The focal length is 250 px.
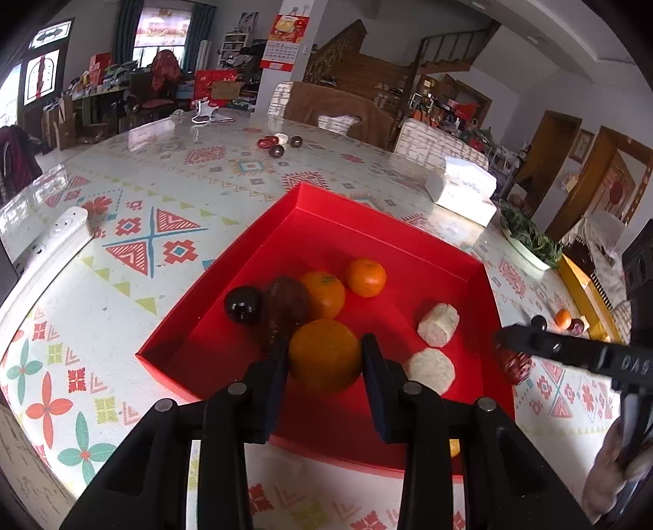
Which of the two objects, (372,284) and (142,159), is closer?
(372,284)

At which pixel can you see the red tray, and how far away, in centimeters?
(367,216), 26.6 centimeters

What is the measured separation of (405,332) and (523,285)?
0.305 meters

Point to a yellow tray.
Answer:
(588, 294)

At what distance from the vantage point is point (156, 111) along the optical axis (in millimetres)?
2074

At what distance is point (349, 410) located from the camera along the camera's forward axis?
138 millimetres

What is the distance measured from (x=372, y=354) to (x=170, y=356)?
0.117 m

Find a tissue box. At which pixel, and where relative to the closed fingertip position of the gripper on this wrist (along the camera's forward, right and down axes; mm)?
[463,196], offset (283, 266, -186)

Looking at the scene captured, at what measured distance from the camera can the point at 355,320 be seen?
19.0 centimetres

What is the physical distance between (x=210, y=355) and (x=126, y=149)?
18.23 inches

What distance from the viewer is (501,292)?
293mm

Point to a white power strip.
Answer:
(45,249)

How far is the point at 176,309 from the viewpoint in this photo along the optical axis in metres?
0.121

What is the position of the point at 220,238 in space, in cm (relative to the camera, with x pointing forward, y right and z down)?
(22.0, -9.9, -3.4)

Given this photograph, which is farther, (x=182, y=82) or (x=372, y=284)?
(x=182, y=82)

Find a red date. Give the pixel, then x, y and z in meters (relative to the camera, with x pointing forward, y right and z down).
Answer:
(288, 304), at (0.139, -0.021, 0.017)

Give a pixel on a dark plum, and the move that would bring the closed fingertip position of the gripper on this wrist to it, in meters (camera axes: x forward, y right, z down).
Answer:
[243,306], offset (0.018, -0.050, -0.015)

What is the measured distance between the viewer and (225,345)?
14.7 cm

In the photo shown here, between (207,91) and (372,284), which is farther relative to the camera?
(207,91)

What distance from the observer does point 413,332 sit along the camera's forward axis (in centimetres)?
19.7

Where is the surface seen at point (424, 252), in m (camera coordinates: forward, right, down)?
(0.270, 0.112, -0.025)

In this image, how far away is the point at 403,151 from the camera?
0.838 metres

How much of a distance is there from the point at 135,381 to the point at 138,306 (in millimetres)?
59
